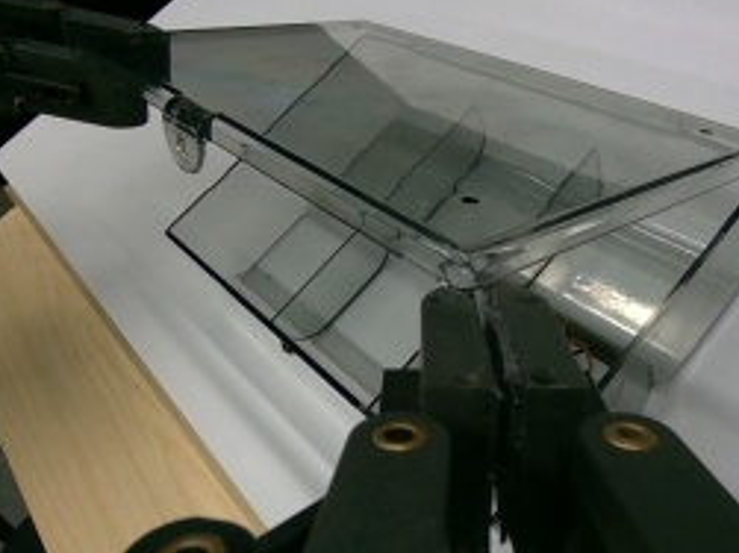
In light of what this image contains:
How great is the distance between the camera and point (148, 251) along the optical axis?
1.130 feet

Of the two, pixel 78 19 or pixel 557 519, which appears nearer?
pixel 557 519

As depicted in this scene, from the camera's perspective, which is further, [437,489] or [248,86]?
[248,86]

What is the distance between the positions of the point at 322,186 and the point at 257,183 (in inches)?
5.82

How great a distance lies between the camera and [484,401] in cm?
7.4

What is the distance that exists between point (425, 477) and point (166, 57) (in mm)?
220

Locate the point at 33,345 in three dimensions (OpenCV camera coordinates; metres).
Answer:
(-0.190, 0.040, 0.380)

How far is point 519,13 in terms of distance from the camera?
0.324 m

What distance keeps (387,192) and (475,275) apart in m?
0.043

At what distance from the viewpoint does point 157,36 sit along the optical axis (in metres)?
0.249

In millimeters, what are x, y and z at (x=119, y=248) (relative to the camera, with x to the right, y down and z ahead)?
(-134, -15, 358)

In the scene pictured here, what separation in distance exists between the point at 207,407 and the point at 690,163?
200mm

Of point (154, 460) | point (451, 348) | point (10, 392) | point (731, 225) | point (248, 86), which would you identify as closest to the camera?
point (451, 348)

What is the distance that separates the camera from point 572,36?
29.7 centimetres

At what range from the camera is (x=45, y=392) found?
13.87 inches

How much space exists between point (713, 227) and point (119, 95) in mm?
208

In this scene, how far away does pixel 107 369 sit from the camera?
0.341 meters

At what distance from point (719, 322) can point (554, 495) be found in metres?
0.150

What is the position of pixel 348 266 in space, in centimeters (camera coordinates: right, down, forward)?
(-0.7, -0.4, 25.4)

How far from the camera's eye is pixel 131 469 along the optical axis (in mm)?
296

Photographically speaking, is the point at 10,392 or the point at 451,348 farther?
the point at 10,392

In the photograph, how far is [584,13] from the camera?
0.994 feet

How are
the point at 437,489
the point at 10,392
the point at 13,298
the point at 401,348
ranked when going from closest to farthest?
1. the point at 437,489
2. the point at 401,348
3. the point at 10,392
4. the point at 13,298
